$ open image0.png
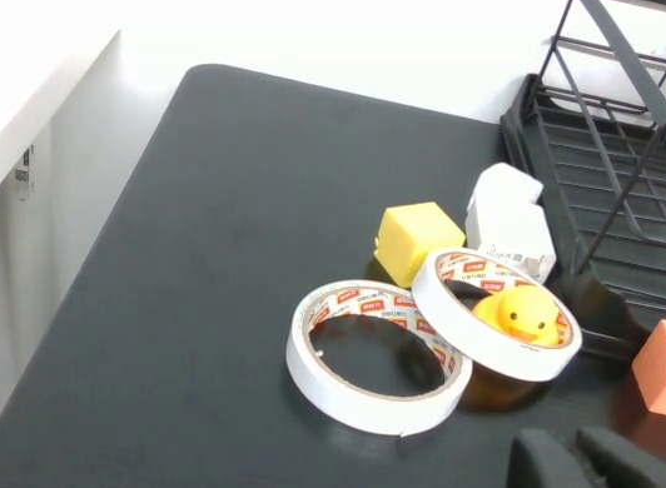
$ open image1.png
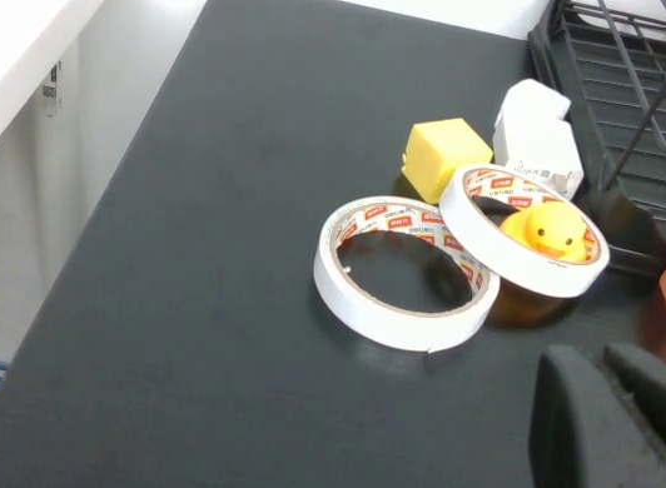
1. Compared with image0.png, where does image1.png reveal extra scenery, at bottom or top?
bottom
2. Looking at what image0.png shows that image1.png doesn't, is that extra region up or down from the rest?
up
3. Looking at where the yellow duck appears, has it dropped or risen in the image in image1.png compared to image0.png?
risen
